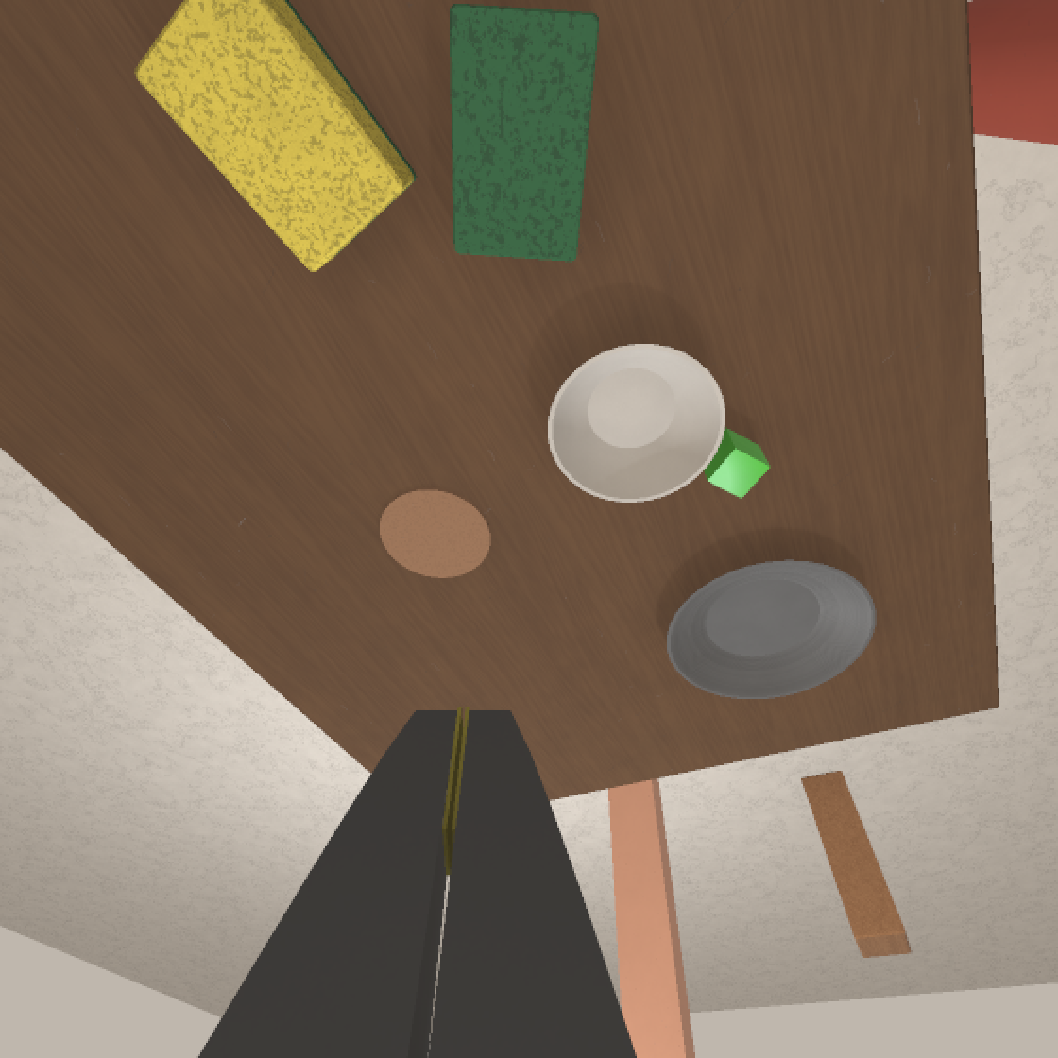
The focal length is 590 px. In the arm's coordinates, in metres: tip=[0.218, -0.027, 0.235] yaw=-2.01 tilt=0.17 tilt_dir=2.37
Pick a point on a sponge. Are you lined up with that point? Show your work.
Sponge: at (520, 127)
Going straight down, the gripper lands at: (535, 274)
Gap right in the image ≈ -0.007 m
Gap up in the image ≈ 0.076 m
Image right, in the arm's axes = (cos(yaw), sin(yaw)) = (cos(-2.01), sin(-2.01)) = (-0.425, -0.905)
Image up, in the arm's axes = (-sin(yaw), cos(yaw)) = (0.905, -0.425)
Move = gap right × image right + gap up × image up = -0.007 × (-0.425, -0.905) + 0.076 × (0.905, -0.425) = (0.072, -0.026) m
Goal = tip + move = (0.218, -0.027) + (0.072, -0.026) = (0.290, -0.053) m
Length of the move = √(0.072² + (-0.026)²) = 0.077 m
Lined up (within 0.02 m)? 0.077 ≥ 0.02, so no
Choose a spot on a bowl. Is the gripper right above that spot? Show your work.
Bowl: at (635, 422)
Going straight down, the gripper lands at: (535, 274)
Gap right in the image ≈ 0.074 m
Gap up in the image ≈ -0.097 m
Image right, in the arm's axes = (cos(yaw), sin(yaw)) = (cos(-2.01), sin(-2.01)) = (-0.425, -0.905)
Image up, in the arm's axes = (-sin(yaw), cos(yaw)) = (0.905, -0.425)
Move = gap right × image right + gap up × image up = 0.074 × (-0.425, -0.905) + (-0.097) × (0.905, -0.425) = (-0.119, -0.026) m
Goal = tip + move = (0.218, -0.027) + (-0.119, -0.026) = (0.099, -0.053) m
Length of the move = √((-0.119)² + (-0.026)²) = 0.122 m
Lined up (within 0.02 m)? 0.122 ≥ 0.02, so no
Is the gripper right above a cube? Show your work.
Cube: at (735, 463)
Going straight down, the gripper lands at: (535, 274)
Gap right in the image ≈ 0.142 m
Gap up in the image ≈ -0.111 m
Image right, in the arm's axes = (cos(yaw), sin(yaw)) = (cos(-2.01), sin(-2.01)) = (-0.425, -0.905)
Image up, in the arm's axes = (-sin(yaw), cos(yaw)) = (0.905, -0.425)
Move = gap right × image right + gap up × image up = 0.142 × (-0.425, -0.905) + (-0.111) × (0.905, -0.425) = (-0.161, -0.081) m
Goal = tip + move = (0.218, -0.027) + (-0.161, -0.081) = (0.057, -0.108) m
Length of the move = √((-0.161)² + (-0.081)²) = 0.180 m
Lined up (within 0.02 m)? 0.180 ≥ 0.02, so no
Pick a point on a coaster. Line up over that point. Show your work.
Coaster: at (435, 531)
Going straight down, the gripper lands at: (535, 274)
Gap right in the image ≈ -0.077 m
Gap up in the image ≈ -0.202 m
Image right, in the arm's axes = (cos(yaw), sin(yaw)) = (cos(-2.01), sin(-2.01)) = (-0.425, -0.905)
Image up, in the arm's axes = (-sin(yaw), cos(yaw)) = (0.905, -0.425)
Move = gap right × image right + gap up × image up = -0.077 × (-0.425, -0.905) + (-0.202) × (0.905, -0.425) = (-0.150, 0.156) m
Goal = tip + move = (0.218, -0.027) + (-0.150, 0.156) = (0.068, 0.129) m
Length of the move = √((-0.150)² + 0.156²) = 0.216 m
Lined up already (within 0.02 m)? 0.216 ≥ 0.02, so no
